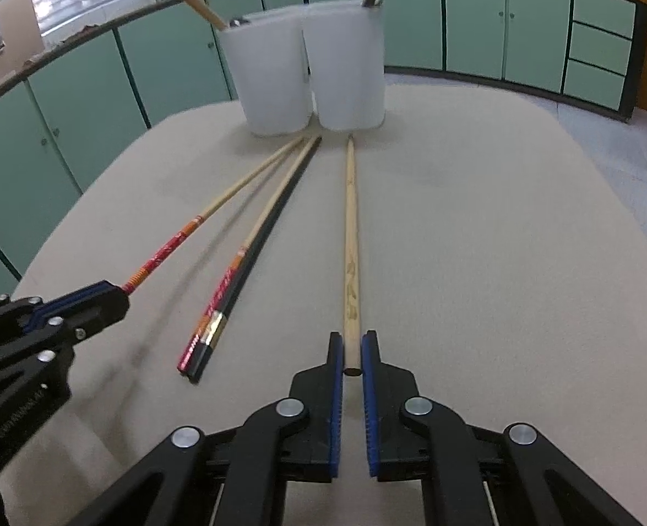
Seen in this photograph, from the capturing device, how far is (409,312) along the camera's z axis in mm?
169

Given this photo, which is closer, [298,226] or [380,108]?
[298,226]

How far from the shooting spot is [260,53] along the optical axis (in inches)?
10.03

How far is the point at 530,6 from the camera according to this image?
1145mm

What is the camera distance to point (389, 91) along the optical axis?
377mm

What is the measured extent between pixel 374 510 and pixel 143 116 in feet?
5.306

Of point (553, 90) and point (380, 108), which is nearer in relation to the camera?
point (380, 108)

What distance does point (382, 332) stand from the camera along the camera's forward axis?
6.46 inches

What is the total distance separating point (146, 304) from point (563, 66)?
2.101m

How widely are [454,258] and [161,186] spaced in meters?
0.278

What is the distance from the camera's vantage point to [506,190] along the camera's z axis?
8.64 inches

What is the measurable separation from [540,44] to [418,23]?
733mm

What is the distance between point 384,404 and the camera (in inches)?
3.30

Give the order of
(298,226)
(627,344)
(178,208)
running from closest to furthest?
(627,344), (298,226), (178,208)

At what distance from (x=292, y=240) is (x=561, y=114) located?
6.073 feet

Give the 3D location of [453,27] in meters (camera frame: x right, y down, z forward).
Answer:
(0.721, -1.360, 1.499)

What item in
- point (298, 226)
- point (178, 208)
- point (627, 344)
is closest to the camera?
point (627, 344)

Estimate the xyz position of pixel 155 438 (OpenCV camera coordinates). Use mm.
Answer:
(-87, 89, 141)

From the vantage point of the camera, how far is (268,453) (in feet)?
0.215

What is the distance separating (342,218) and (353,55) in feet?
0.488

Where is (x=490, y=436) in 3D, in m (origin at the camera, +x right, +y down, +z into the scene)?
(0.041, 0.044, 0.069)

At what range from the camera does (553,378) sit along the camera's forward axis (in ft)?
0.414

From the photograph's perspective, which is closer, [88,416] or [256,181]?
[88,416]
